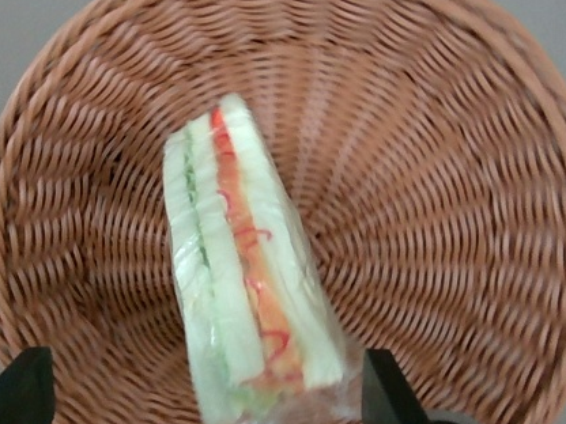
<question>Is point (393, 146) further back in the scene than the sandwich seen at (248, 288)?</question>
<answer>Yes</answer>
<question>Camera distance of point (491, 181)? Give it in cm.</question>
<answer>Roughly 27.6 centimetres from the viewpoint.</answer>
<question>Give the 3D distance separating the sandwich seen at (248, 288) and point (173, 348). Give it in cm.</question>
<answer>I'd say 11.7 centimetres.</answer>
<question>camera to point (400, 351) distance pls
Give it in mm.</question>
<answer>About 297 millimetres.</answer>
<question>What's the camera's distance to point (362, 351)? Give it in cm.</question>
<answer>About 29.2 centimetres.</answer>
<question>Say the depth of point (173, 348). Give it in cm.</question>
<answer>Maybe 29.4 centimetres.</answer>
